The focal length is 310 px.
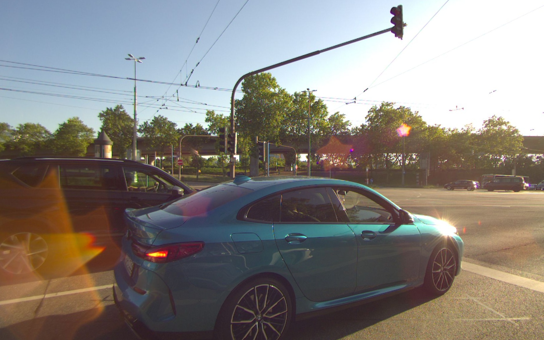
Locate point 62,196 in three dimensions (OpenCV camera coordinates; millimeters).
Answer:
(-3036, 372, 4570)

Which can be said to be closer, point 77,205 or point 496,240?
point 77,205

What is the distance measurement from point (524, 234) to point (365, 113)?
70.6 metres

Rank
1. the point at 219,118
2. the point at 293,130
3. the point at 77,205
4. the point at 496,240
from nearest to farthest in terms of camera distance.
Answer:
the point at 77,205
the point at 496,240
the point at 219,118
the point at 293,130

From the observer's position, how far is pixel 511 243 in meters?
6.63

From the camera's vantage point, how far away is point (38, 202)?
4.30 meters

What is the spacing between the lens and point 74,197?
181 inches

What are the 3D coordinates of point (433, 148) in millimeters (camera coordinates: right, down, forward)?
(34315, -4326, 64503)

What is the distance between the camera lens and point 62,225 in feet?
14.8

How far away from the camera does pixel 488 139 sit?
3045 inches

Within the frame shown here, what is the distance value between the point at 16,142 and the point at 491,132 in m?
122

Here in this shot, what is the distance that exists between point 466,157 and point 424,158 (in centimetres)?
2265

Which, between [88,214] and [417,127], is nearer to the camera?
[88,214]

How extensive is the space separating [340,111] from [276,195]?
3038 inches

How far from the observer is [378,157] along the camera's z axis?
67.2m

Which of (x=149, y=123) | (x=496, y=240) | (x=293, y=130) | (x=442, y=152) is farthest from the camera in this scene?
(x=149, y=123)

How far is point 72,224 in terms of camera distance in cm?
446

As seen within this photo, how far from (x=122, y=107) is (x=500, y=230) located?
74.2 metres

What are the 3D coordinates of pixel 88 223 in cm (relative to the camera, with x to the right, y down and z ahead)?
(-270, 76, 461)

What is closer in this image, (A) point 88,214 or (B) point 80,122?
(A) point 88,214

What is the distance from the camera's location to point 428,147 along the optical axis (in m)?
67.8

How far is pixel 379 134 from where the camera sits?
67.7m

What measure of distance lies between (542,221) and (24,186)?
1356 centimetres
